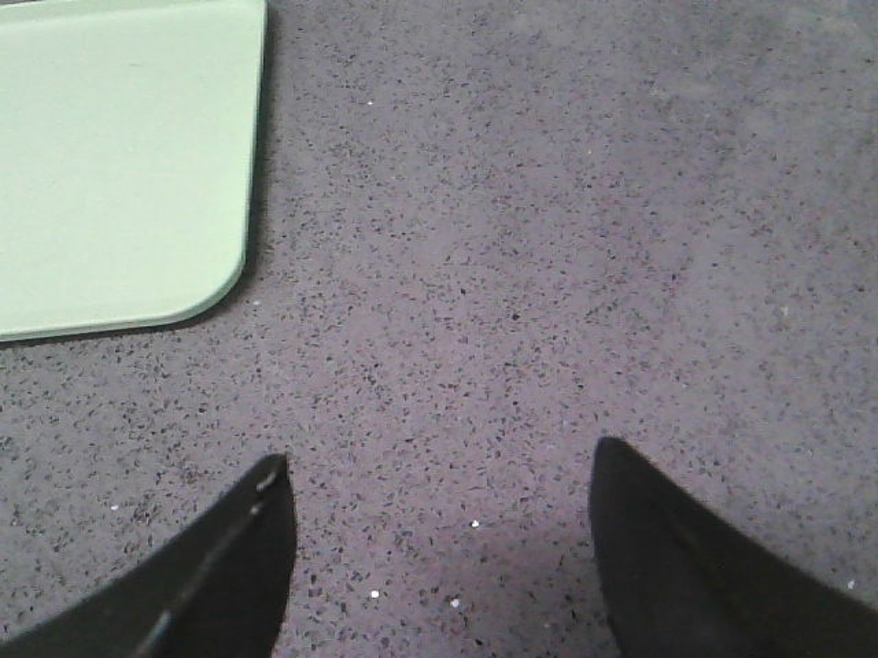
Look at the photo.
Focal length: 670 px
Operator: Move the jaws to point at the light-green tray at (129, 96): how far each way? [cm]
Robot: 18.4 to the left; 5.0 up
Operator: How much farther forward along the gripper's pointing direction is the light-green tray than the fingertips? [cm]
Robot: 31.8
